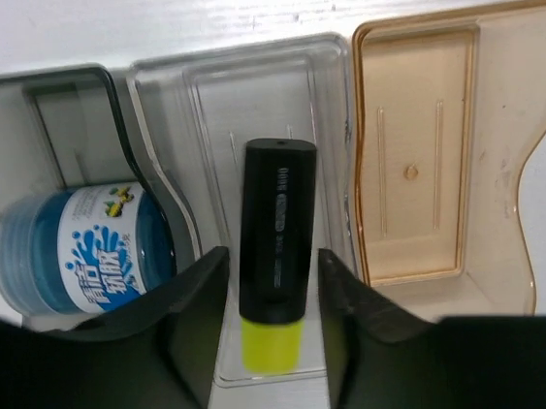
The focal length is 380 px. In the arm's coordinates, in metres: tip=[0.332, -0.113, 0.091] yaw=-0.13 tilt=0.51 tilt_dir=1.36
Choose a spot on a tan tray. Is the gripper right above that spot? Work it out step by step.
Tan tray: pixel (462, 88)
Where the gripper would land: (271, 255)
Gap right in the picture ≈ 0.102 m
Gap up in the picture ≈ 0.058 m
Picture right, in the arm's axes = (cos(yaw), sin(yaw)) = (cos(-0.13), sin(-0.13)) = (0.992, -0.130)
Picture up, in the arm's axes = (-sin(yaw), cos(yaw)) = (0.130, 0.992)
Move = gap right × picture right + gap up × picture up = 0.102 × (0.992, -0.130) + 0.058 × (0.130, 0.992) = (0.109, 0.044) m
Goal = tip + move = (0.332, -0.113) + (0.109, 0.044) = (0.441, -0.069) m
Length of the move = √(0.109² + 0.044²) = 0.118 m
Lined up (within 0.02 m)? 0.118 ≥ 0.02, so no
